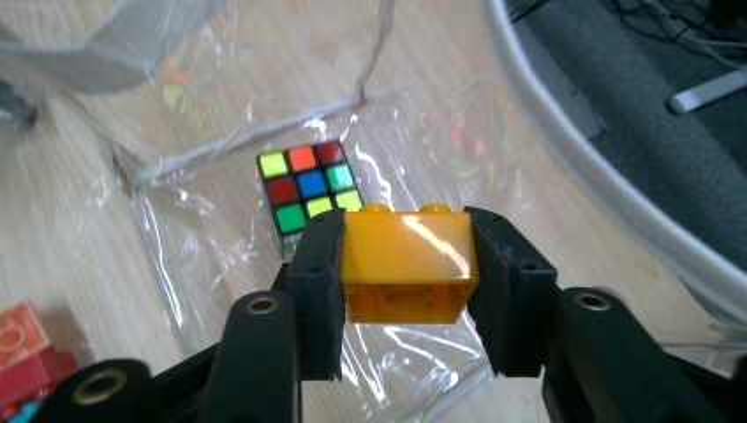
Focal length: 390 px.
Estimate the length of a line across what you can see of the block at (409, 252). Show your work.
Real size ≈ 2.9 cm
Edge pixels: (409, 212), (409, 323)
Size in the image = 323 - 212 = 111 px
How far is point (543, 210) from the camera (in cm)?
32.8
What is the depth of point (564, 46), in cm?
131.6
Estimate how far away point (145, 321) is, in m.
0.25
